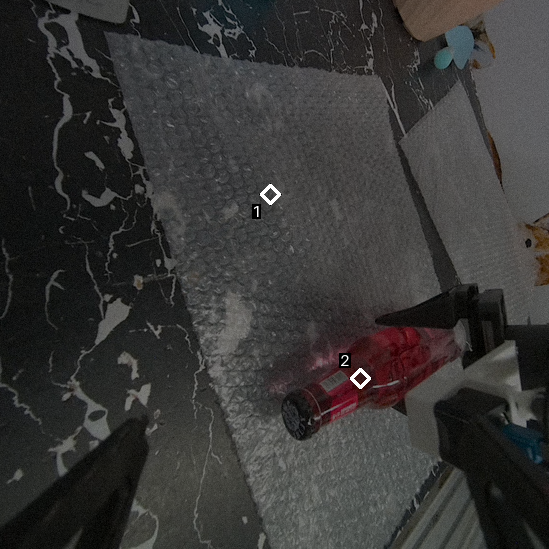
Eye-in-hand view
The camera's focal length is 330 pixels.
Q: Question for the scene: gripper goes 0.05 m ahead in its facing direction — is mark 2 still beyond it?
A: Yes.
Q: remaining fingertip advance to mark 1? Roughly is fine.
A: 0.19 m.
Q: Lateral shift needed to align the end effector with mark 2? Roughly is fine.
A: Right by 0.04 m.
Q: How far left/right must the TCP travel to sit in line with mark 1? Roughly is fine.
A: Left by 0.03 m.
